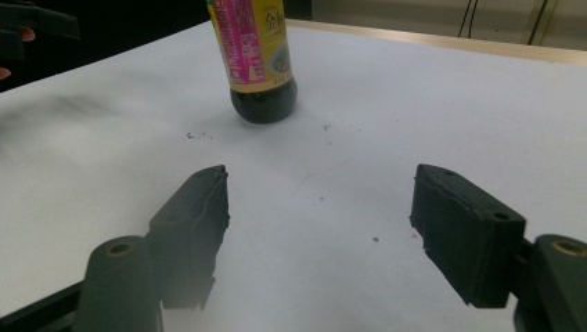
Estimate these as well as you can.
* **the spot at (323, 187) depth (millimetres):** 214
* **the spot at (345, 201) depth (millimetres):** 201
* **the spot at (36, 161) depth (millimetres):** 295
